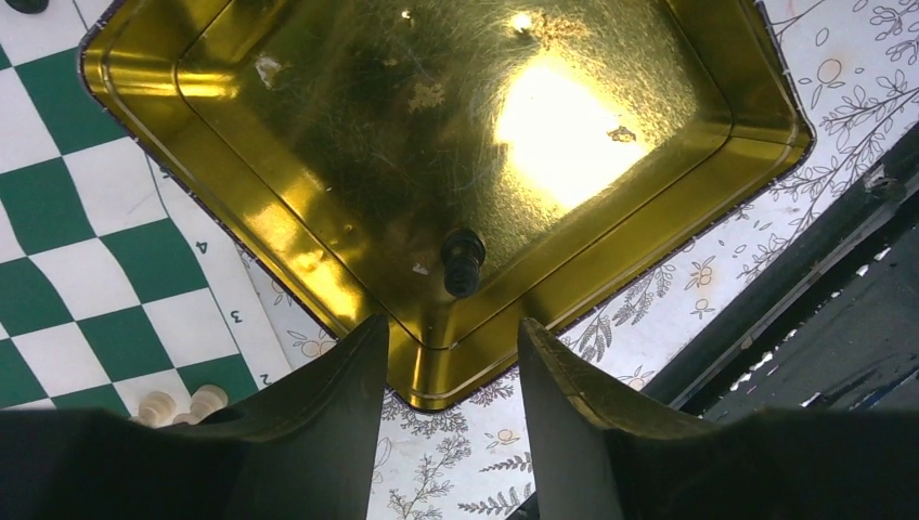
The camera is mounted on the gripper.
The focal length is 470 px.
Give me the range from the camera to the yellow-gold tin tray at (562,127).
19.2 centimetres, roughly.
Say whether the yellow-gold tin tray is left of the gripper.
no
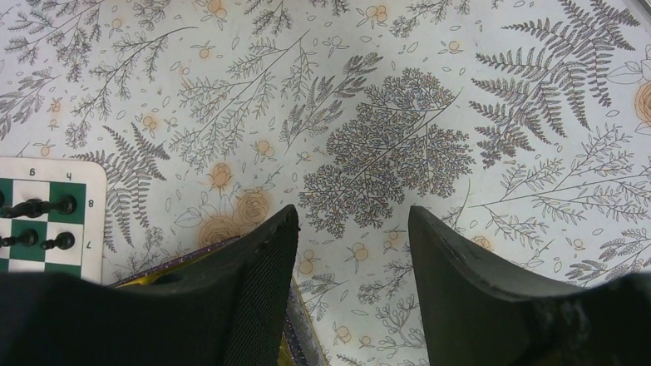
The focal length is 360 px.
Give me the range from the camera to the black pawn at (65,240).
31.6 centimetres, roughly.
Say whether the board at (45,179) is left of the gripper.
yes
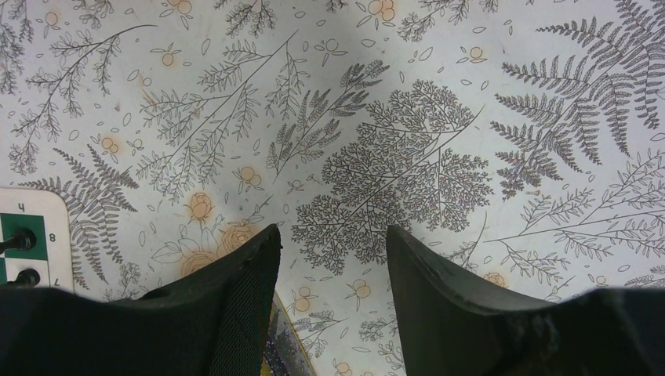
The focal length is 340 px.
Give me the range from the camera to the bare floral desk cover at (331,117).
23.5 centimetres, roughly.
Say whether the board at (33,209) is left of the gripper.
yes
